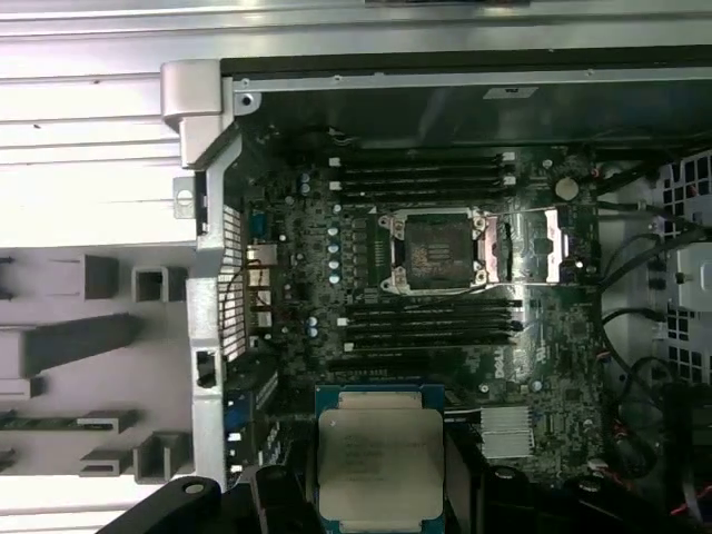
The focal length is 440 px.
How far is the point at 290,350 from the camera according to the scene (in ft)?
1.265

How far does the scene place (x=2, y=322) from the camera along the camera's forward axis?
396 millimetres

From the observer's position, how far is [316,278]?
0.386 metres

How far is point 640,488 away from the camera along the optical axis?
374 mm

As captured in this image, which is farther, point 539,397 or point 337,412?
point 539,397

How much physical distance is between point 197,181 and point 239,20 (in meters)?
0.239

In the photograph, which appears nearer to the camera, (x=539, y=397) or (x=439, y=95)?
(x=439, y=95)

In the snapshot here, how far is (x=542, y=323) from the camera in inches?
15.19

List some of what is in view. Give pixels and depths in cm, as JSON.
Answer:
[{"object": "cpu", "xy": [378, 461], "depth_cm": 14.5}, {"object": "open socket", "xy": [434, 250], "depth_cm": 38.3}]

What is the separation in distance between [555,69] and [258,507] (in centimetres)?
25.2

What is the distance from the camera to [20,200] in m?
0.404

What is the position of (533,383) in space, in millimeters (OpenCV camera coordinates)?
(155, 97, 383)

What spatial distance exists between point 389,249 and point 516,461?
217 millimetres

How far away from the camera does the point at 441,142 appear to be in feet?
1.242

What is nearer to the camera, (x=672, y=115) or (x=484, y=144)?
(x=672, y=115)

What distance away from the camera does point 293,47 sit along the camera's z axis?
40.5cm

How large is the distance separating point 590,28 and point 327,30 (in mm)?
244

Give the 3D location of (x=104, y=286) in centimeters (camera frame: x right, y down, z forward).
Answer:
(-22.1, 1.2, 38.3)
